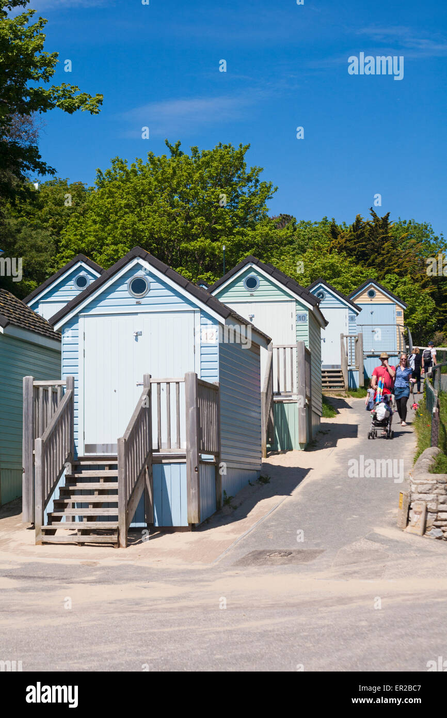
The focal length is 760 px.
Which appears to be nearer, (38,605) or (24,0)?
(38,605)

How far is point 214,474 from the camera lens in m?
14.0

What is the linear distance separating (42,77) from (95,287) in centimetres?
1213

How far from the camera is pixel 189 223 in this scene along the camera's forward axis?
47062 mm

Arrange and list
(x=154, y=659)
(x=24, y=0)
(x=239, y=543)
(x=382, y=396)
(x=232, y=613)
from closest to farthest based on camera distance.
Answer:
(x=154, y=659), (x=232, y=613), (x=239, y=543), (x=382, y=396), (x=24, y=0)

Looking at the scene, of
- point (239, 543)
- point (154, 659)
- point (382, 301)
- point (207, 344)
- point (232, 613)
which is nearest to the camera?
point (154, 659)

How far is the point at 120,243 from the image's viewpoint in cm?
4594

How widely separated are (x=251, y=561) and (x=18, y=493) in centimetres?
850

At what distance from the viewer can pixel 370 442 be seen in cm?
1933

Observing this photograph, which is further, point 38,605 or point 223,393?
point 223,393

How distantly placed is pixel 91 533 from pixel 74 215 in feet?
129

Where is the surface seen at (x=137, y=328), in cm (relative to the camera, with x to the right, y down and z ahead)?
(-161, -56, 1416)

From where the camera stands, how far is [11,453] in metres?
17.3

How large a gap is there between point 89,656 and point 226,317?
8.67 meters

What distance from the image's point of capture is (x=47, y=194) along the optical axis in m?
52.5

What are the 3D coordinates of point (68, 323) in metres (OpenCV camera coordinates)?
(-2.95, -0.67, 14.48)

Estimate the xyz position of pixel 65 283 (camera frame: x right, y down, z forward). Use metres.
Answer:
(-5.92, -2.84, 28.61)

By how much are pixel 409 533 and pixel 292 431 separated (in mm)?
8235

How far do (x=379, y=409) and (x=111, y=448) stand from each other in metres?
7.97

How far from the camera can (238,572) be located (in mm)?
9945

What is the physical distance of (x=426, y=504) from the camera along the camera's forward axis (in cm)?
1157

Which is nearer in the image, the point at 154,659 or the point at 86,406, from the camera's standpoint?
the point at 154,659

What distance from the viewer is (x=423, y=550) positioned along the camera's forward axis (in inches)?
417
